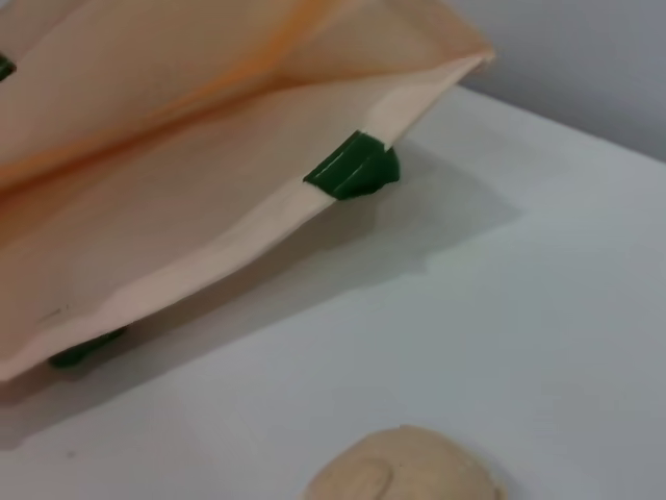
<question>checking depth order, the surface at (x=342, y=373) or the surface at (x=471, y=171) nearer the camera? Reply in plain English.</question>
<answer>The surface at (x=342, y=373) is nearer the lens.</answer>
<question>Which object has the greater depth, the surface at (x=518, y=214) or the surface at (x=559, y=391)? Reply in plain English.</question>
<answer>The more distant is the surface at (x=518, y=214).</answer>
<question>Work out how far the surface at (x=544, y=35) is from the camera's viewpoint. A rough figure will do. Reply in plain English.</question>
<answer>0.46 m from the camera.</answer>
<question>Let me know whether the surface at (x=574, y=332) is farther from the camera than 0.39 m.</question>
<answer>No</answer>
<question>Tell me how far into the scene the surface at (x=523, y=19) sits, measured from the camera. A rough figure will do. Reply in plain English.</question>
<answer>That's 0.47 m.</answer>
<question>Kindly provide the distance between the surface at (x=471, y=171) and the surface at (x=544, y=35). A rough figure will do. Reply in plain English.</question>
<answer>They're about 0.14 m apart.</answer>
